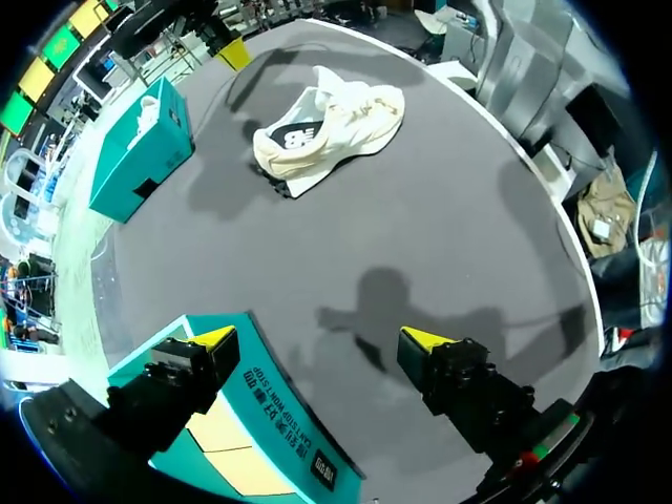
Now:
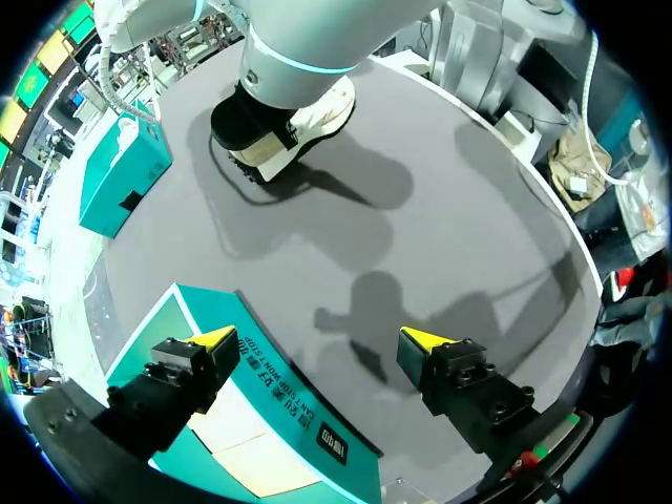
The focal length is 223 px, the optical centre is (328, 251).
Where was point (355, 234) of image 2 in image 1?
[381, 272]
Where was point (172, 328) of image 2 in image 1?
hidden
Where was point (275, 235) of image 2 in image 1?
[296, 258]
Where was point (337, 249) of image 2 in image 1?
[360, 285]
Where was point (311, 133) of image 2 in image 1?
[349, 151]
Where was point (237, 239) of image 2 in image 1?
[254, 254]
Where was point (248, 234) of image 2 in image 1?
[266, 251]
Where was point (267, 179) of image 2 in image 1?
[294, 194]
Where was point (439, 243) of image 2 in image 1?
[465, 292]
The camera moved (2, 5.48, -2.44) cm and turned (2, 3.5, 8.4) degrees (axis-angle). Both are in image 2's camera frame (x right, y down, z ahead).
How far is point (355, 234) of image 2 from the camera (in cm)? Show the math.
Same point in image 1: (381, 272)
Lens distortion: small
With the camera's turn undone = (381, 272) rotated by (-2, -3.5, -8.4) degrees = (370, 273)
Disparity in y = 273 − 234 = 39 px
Pixels from centre = 273 − 251 = 22 px
Depth = (focal length × move down − pixels from centre × move ahead) ÷ disparity = (223 × 5.48 − 22 × (-2.44)) ÷ 39 = (1222.04 − (-53.68)) ÷ 39 = 1275.72 ÷ 39 = 32.7 cm
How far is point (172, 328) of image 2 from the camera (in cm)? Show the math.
Same point in image 1: hidden, so can't triangulate
Depth by eye ≈ 22.0 cm
